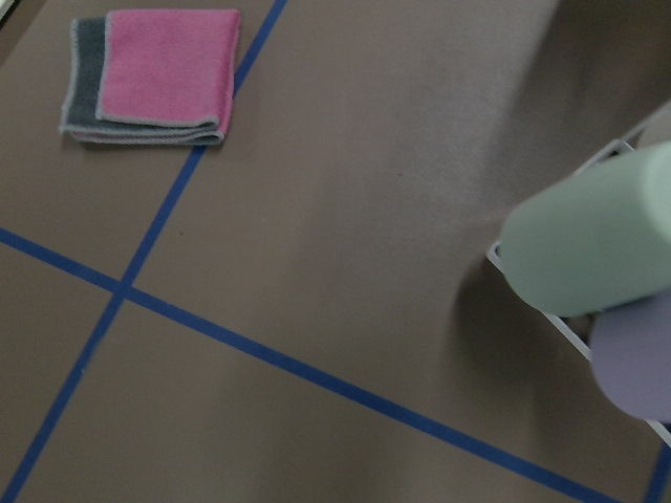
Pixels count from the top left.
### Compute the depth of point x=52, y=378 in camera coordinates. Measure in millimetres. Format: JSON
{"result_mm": 352}

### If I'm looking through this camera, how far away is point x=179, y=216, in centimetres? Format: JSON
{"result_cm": 37.5}

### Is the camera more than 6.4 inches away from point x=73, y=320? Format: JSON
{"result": true}

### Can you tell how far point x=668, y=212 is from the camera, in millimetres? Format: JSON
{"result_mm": 197}

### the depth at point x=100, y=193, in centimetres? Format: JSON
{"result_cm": 38.2}

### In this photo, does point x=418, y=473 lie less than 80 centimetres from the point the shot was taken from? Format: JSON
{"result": true}

